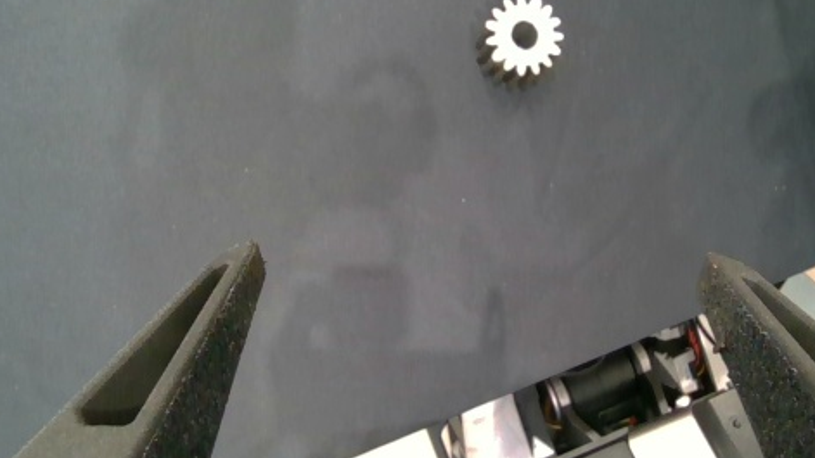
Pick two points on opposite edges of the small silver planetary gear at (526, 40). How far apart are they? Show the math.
Actual size ≈ 3.8 cm
Opposite edges: (488, 31), (557, 47)
Size in the image = sqrt((557 - 488)^2 + (47 - 31)^2) = 71 px
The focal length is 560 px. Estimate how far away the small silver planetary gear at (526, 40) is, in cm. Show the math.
Distance from the camera = focal length * actual size / size in the image = 560 * 3.8 / 71 = 30.0 cm
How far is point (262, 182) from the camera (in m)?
0.307
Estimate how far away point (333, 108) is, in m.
0.310
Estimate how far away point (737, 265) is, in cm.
11.7
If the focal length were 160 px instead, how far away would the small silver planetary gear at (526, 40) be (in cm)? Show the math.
Distance from the camera = focal length * actual size / size in the image = 160 * 3.8 / 71 = 8.6 cm
